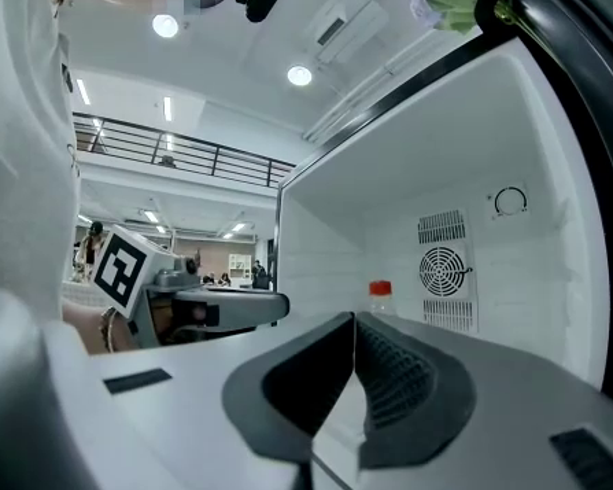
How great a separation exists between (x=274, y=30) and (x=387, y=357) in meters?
4.369

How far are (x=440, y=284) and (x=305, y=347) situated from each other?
12.40 inches

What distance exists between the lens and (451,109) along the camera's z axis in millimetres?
122

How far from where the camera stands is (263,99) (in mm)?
4058

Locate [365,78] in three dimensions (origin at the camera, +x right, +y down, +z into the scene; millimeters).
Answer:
(1053, -3375, 3282)

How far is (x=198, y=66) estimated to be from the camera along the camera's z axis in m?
3.081

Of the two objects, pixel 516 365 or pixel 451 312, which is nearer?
pixel 516 365

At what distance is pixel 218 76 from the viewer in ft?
11.198

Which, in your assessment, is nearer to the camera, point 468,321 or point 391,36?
point 468,321

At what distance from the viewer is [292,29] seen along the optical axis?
7.984ft

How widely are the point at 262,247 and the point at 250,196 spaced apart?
91.48 inches

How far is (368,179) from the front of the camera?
284mm

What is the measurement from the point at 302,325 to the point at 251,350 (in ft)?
0.095

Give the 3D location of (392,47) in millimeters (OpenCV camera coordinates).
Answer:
(1356, -3510, 2456)

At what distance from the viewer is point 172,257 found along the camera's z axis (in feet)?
0.744

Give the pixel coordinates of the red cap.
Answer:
[383,290]

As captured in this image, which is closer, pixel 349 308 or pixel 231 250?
pixel 349 308

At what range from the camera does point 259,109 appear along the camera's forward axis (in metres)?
4.356
